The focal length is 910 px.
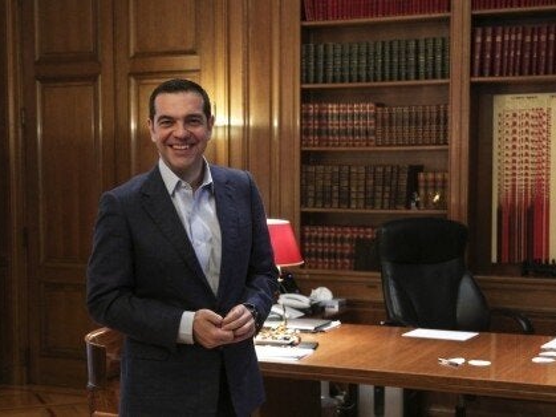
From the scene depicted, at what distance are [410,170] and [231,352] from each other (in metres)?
2.97

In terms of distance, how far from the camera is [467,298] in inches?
166

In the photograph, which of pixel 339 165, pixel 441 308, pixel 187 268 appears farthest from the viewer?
pixel 339 165

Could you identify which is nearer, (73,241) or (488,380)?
(488,380)

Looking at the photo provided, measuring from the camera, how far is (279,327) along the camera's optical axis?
3.40 m

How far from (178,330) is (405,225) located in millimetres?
2414

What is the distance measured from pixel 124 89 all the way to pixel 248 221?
3491 mm

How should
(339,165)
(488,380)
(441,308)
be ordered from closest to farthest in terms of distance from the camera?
(488,380)
(441,308)
(339,165)

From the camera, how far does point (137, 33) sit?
539 centimetres

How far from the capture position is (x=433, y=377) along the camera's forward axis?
273cm

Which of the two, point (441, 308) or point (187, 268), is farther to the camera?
point (441, 308)

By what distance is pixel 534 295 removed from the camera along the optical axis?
4.57 m

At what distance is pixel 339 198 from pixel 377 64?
0.75 meters

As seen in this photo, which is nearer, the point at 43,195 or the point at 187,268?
the point at 187,268

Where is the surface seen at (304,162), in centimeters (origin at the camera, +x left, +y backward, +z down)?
(-15, -516, -26)

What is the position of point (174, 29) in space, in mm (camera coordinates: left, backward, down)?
(601, -5296, -1038)

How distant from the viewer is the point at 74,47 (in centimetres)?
555

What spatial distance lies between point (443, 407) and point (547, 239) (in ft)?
3.36

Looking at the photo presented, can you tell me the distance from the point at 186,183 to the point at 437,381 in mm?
1120

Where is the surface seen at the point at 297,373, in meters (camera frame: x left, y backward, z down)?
(-0.06, -2.96, 0.54)

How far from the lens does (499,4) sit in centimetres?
457

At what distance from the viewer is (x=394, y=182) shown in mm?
4860

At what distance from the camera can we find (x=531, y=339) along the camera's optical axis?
131 inches
